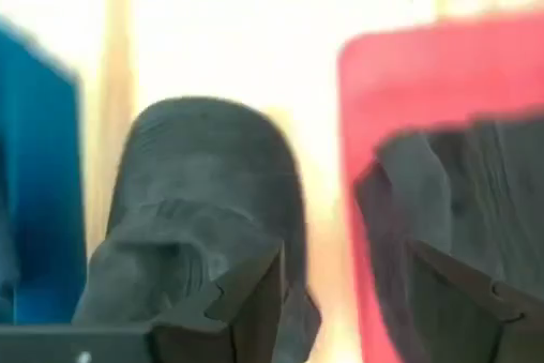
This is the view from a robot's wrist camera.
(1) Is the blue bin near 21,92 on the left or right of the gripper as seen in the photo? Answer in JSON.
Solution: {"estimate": "left"}
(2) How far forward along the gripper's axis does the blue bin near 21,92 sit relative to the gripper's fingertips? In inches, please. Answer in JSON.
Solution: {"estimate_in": 6.0}
